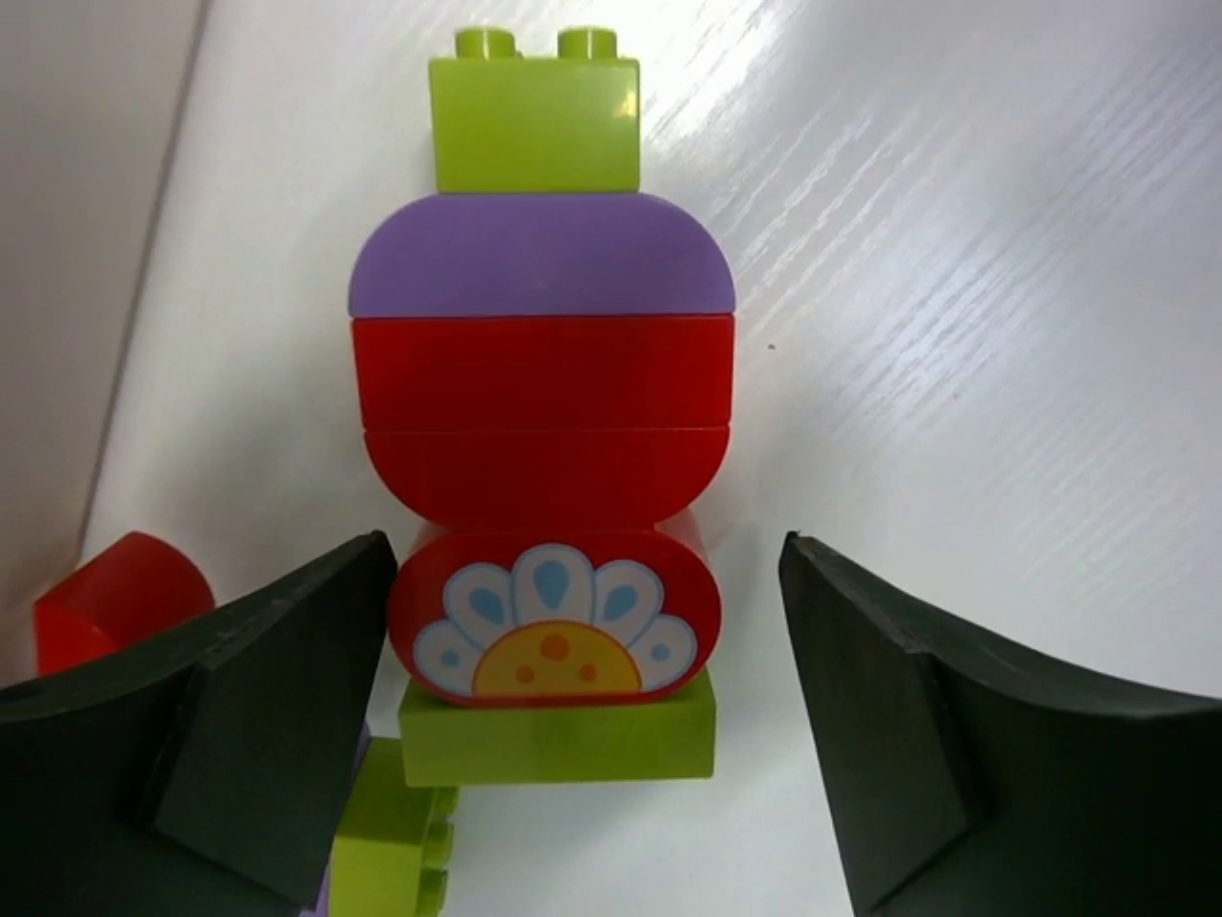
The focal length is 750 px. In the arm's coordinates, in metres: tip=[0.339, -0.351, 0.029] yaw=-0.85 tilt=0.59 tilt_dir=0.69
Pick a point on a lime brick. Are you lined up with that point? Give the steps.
Lime brick: at (396, 831)
Where the gripper would land: (584, 552)
Error right in the picture ≈ -0.042 m
Error up in the picture ≈ -0.063 m
Picture right, in the arm's axes = (cos(yaw), sin(yaw)) = (cos(-0.85), sin(-0.85)) = (0.660, -0.751)
Picture up, in the arm's axes = (-sin(yaw), cos(yaw)) = (0.751, 0.660)
Move = error right · picture right + error up · picture up = -0.042 · (0.660, -0.751) + (-0.063) · (0.751, 0.660) = (-0.075, -0.010) m
Goal = tip + move = (0.339, -0.351) + (-0.075, -0.010) = (0.264, -0.361) m
Length of the move = √((-0.075)² + (-0.010)²) = 0.076 m
Lined up (within 0.02 m)? 0.076 ≥ 0.02, so no
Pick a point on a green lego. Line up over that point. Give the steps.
Green lego: at (524, 125)
Where the gripper would land: (584, 552)
Error right in the picture ≈ -0.007 m
Error up in the picture ≈ 0.077 m
Picture right, in the arm's axes = (cos(yaw), sin(yaw)) = (cos(-0.85), sin(-0.85)) = (0.660, -0.751)
Picture up, in the arm's axes = (-sin(yaw), cos(yaw)) = (0.751, 0.660)
Move = error right · picture right + error up · picture up = -0.007 · (0.660, -0.751) + 0.077 · (0.751, 0.660) = (0.053, 0.056) m
Goal = tip + move = (0.339, -0.351) + (0.053, 0.056) = (0.392, -0.295) m
Length of the move = √(0.053² + 0.056²) = 0.077 m
Lined up already (within 0.02 m)? 0.077 ≥ 0.02, so no
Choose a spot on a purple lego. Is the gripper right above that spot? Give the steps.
Purple lego: at (455, 256)
Where the gripper would land: (584, 552)
Error right in the picture ≈ -0.019 m
Error up in the picture ≈ 0.058 m
Picture right, in the arm's axes = (cos(yaw), sin(yaw)) = (cos(-0.85), sin(-0.85)) = (0.660, -0.751)
Picture up, in the arm's axes = (-sin(yaw), cos(yaw)) = (0.751, 0.660)
Move = error right · picture right + error up · picture up = -0.019 · (0.660, -0.751) + 0.058 · (0.751, 0.660) = (0.031, 0.053) m
Goal = tip + move = (0.339, -0.351) + (0.031, 0.053) = (0.370, -0.298) m
Length of the move = √(0.031² + 0.053²) = 0.061 m
Lined up (within 0.02 m)? 0.061 ≥ 0.02, so no
